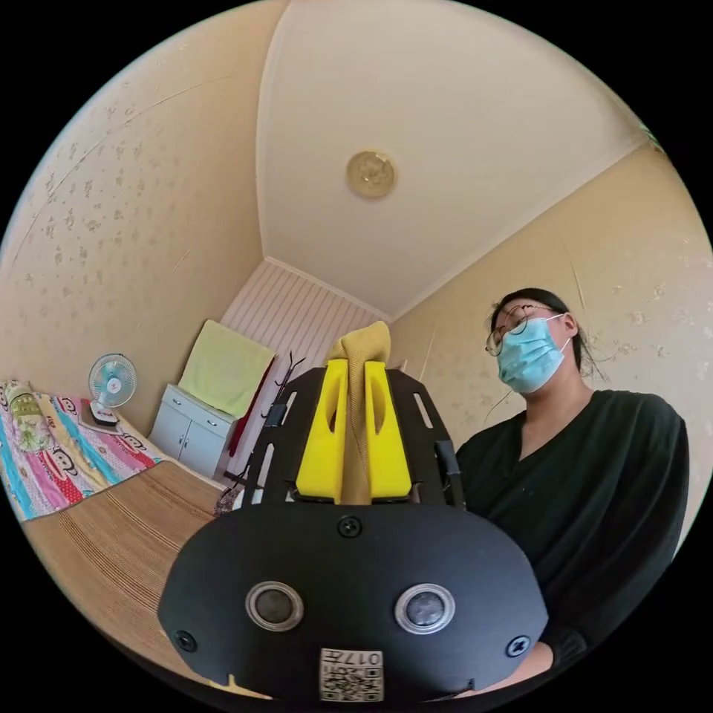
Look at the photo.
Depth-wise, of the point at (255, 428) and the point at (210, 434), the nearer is the point at (210, 434).
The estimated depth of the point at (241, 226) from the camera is 171 cm.
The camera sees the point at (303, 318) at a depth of 269 cm.
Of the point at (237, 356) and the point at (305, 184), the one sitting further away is the point at (237, 356).
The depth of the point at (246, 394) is 197 cm.
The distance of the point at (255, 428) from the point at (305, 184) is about 258 cm.
